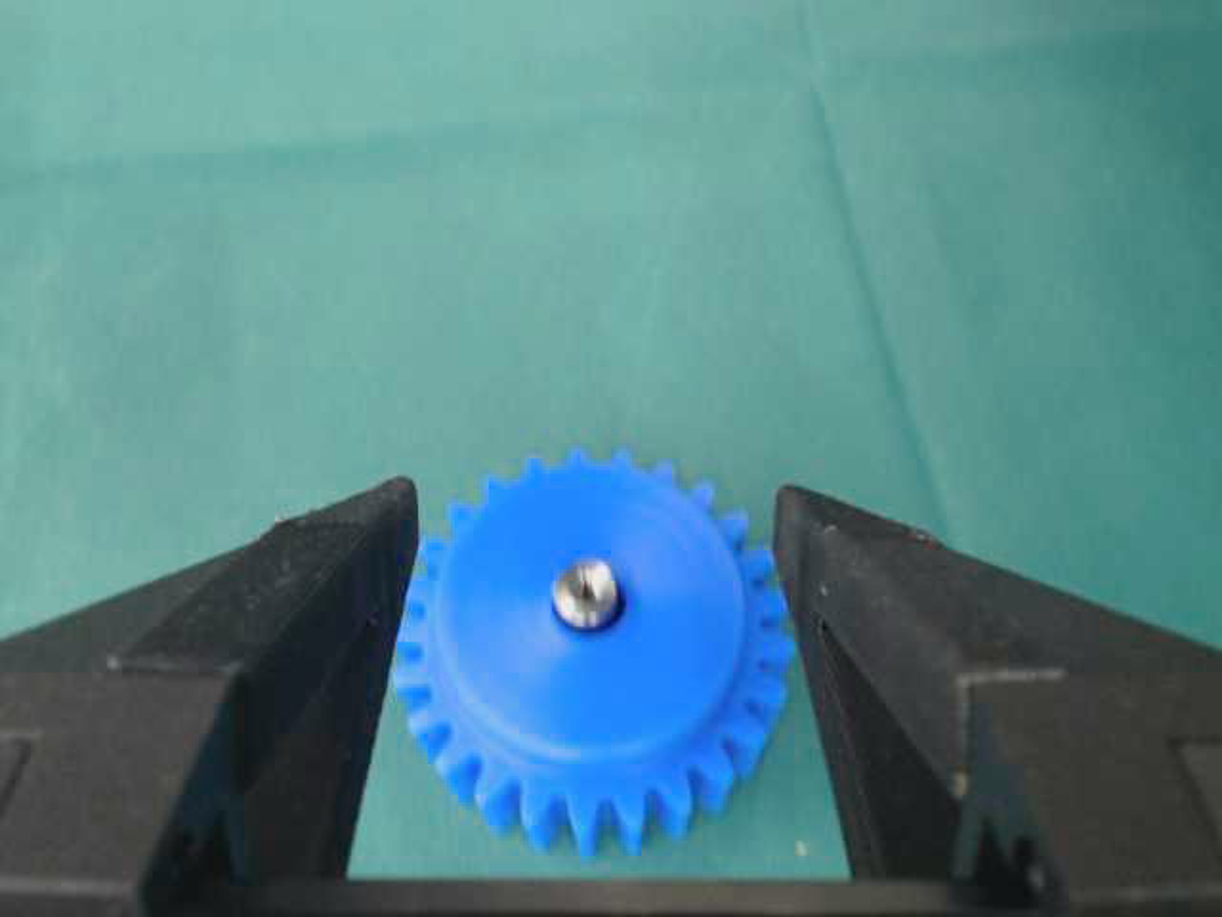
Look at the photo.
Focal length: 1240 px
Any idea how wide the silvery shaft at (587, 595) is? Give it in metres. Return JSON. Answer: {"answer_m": 0.012}
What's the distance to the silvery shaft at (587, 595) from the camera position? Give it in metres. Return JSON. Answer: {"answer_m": 0.228}
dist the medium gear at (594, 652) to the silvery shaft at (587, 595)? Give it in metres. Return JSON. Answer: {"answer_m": 0.011}
